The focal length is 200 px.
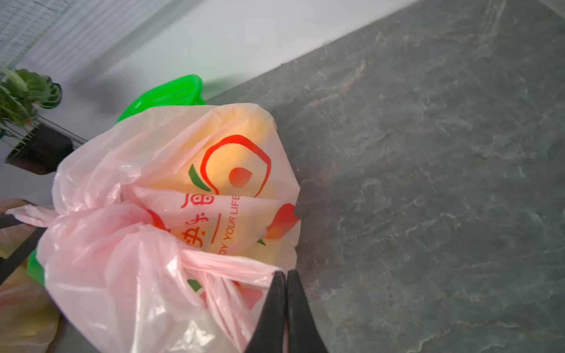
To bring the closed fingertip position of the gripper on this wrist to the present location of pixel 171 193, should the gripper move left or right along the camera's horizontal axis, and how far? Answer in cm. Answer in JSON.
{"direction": "left", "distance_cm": 7.7}

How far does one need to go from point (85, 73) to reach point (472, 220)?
82.1 cm

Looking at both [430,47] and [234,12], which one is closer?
[430,47]

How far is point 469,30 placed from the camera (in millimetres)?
283

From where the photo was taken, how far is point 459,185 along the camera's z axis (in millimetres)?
204

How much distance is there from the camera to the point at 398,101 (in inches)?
10.99

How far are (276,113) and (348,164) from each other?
0.18 m

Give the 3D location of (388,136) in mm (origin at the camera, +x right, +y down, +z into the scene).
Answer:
(138, -43, 262)

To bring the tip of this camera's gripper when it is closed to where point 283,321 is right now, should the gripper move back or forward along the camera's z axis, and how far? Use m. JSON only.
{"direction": "back", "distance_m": 0.032}

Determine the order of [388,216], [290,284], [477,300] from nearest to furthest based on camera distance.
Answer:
[290,284] < [477,300] < [388,216]

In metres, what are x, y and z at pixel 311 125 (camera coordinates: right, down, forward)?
(0.046, -0.071, 0.328)

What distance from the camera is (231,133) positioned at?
17.7 cm

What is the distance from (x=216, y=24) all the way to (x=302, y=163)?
34.4cm

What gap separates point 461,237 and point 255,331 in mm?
216

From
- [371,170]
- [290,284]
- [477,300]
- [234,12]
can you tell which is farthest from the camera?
[234,12]

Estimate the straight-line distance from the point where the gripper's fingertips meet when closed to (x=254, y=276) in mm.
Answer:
15

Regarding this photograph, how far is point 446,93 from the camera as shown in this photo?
0.834 ft

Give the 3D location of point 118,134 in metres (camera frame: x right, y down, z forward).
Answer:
(-0.134, -0.028, 0.160)

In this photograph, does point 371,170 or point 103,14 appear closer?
point 371,170

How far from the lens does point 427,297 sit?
0.18m

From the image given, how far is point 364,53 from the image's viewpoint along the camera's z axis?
13.91 inches

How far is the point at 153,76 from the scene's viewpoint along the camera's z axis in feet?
1.68

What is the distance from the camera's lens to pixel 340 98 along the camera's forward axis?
0.33 metres

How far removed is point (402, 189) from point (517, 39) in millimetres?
237

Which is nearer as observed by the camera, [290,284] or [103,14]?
[290,284]

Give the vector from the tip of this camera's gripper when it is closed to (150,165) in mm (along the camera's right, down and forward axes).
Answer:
(-99, -55, 51)

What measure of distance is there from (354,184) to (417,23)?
294 millimetres
